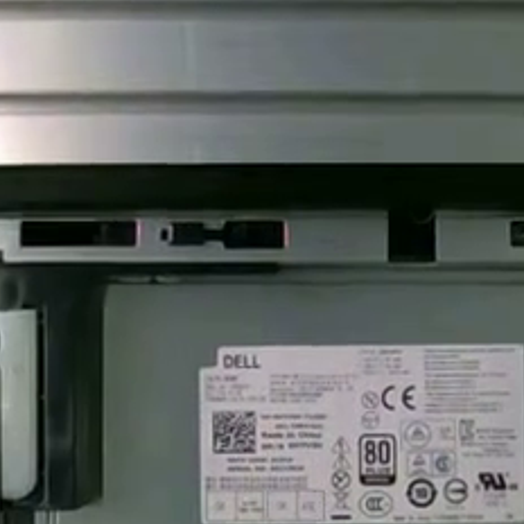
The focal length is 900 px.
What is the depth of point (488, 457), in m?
0.213
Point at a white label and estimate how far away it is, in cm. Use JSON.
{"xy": [317, 434], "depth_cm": 21.4}
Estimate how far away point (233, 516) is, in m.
0.214
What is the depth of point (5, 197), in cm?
19.9
